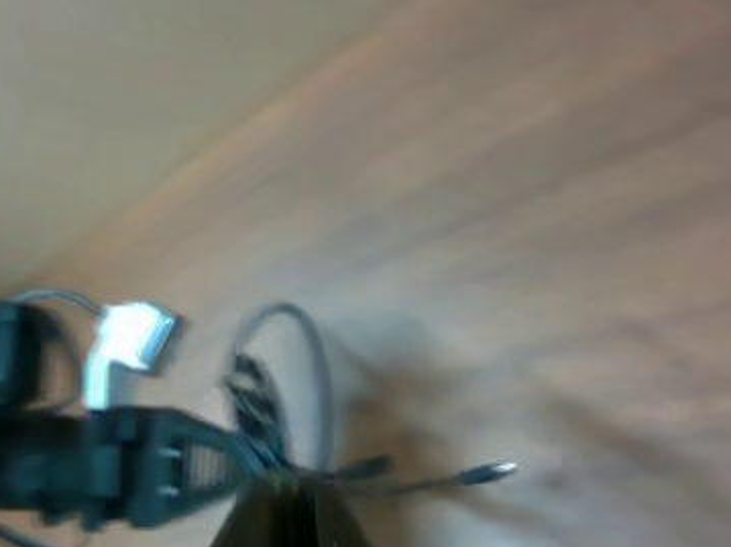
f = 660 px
The camera sees the point at [709, 442] at a depth of 31.9 cm.
Measured from the camera, the point at [204, 491] is 36.8 cm away.
Depth-wise, of the point at [575, 365] and the point at [298, 98], the nearer is the point at [575, 365].
